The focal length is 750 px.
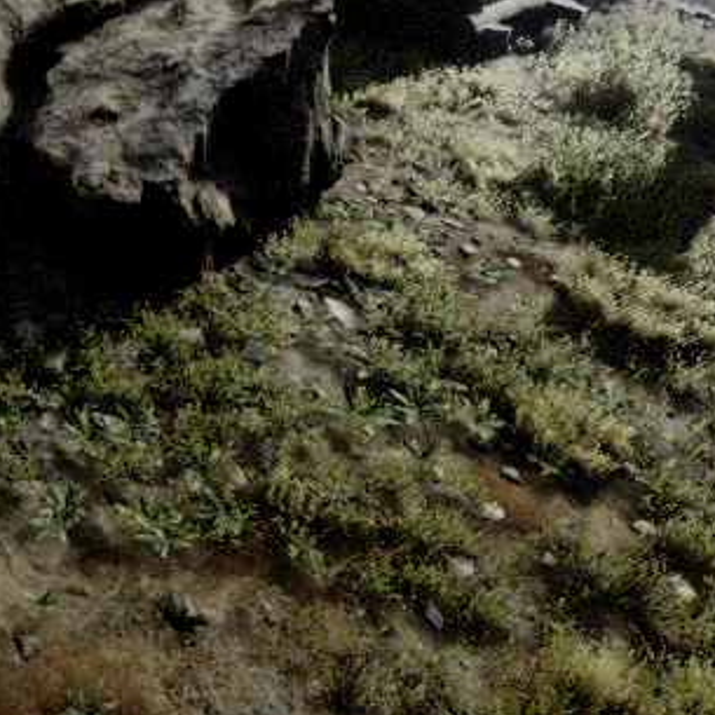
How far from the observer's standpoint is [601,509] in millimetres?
3556

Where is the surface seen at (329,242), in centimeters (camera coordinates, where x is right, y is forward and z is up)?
(-22, 521, 75)

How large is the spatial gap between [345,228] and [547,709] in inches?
137

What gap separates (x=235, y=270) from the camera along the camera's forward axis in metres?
4.68

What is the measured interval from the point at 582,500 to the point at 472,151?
4.03 meters

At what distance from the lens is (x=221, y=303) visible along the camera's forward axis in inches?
172

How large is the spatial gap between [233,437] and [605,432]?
2027 mm

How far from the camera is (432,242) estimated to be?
5560 mm

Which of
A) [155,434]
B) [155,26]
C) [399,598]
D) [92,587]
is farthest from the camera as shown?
[155,26]

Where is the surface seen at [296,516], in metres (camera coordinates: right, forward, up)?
(-0.28, 3.21, -0.70)

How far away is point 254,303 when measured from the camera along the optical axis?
446cm

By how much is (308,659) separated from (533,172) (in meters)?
5.20

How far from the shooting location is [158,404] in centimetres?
354

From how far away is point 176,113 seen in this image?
4049 millimetres

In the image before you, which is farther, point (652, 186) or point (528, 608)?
point (652, 186)

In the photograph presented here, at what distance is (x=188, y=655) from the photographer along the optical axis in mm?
2533

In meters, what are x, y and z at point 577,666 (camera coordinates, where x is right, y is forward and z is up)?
(0.80, 2.80, -1.16)

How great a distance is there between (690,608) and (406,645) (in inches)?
56.8

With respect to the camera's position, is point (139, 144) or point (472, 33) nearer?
point (139, 144)

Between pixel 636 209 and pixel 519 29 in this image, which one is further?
pixel 519 29

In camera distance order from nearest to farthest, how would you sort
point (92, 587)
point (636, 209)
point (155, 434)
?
point (92, 587) → point (155, 434) → point (636, 209)

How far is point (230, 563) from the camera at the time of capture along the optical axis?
2.91 m

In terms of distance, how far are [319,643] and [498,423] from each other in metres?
1.78
